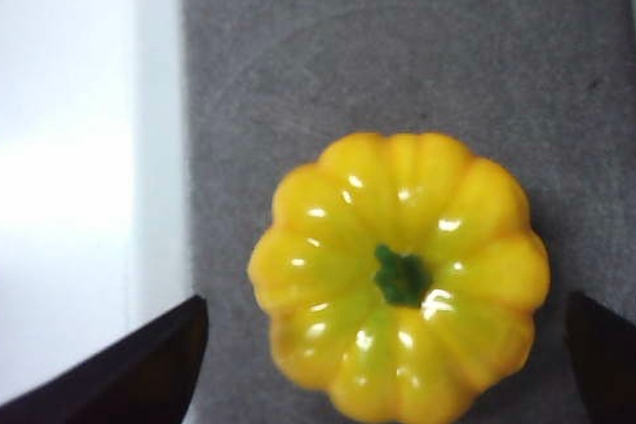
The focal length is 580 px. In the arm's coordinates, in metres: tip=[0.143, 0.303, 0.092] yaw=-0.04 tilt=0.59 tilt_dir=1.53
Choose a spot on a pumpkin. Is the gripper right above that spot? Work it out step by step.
Pumpkin: pixel (401, 277)
Spot straight below the gripper: (390, 313)
Error right in the picture ≈ 0.003 m
Error up in the picture ≈ 0.007 m
Picture right, in the arm's axes = (cos(yaw), sin(yaw)) = (cos(-0.04), sin(-0.04)) = (0.999, -0.040)
Picture up, in the arm's axes = (-sin(yaw), cos(yaw)) = (0.040, 0.999)
Move = error right * picture right + error up * picture up = 0.003 * (0.999, -0.040) + 0.007 * (0.040, 0.999) = (0.003, 0.007) m
New position = tip + move = (0.143, 0.303) + (0.003, 0.007) = (0.146, 0.310) m
Length of the move = sqrt(0.003^2 + 0.007^2) = 0.008 m
Lined up (within 0.02 m)? 0.008 < 0.02, so yes
